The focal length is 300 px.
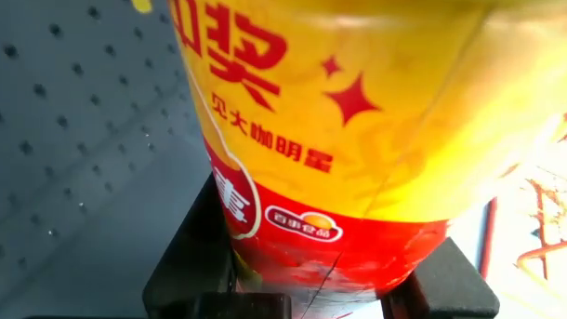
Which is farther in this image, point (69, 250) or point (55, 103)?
point (69, 250)

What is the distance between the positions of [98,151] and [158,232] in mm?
77

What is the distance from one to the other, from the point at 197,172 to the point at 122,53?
0.117m

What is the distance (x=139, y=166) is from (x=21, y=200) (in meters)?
0.092

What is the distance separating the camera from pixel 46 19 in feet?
0.517

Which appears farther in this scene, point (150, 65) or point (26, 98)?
point (150, 65)

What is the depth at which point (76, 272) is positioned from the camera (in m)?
0.217

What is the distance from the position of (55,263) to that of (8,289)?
28mm

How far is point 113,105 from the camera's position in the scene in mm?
219

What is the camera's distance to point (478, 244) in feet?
0.852

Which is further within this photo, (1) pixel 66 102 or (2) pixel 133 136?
(2) pixel 133 136

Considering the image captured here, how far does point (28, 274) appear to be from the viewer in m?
0.208

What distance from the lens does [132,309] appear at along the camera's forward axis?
0.207 metres

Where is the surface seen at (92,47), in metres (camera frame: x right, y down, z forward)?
(-0.119, -0.069, 0.186)

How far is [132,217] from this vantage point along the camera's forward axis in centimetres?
24.7

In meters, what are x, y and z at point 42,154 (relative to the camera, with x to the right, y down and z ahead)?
(-0.151, -0.003, 0.186)

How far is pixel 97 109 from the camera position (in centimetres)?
20.8

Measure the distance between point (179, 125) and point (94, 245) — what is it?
12.8 centimetres

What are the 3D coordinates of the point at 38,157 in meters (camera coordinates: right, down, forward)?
(-0.152, -0.001, 0.184)

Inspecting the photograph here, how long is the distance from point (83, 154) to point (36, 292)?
10.1 centimetres

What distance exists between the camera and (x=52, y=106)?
7.05 inches
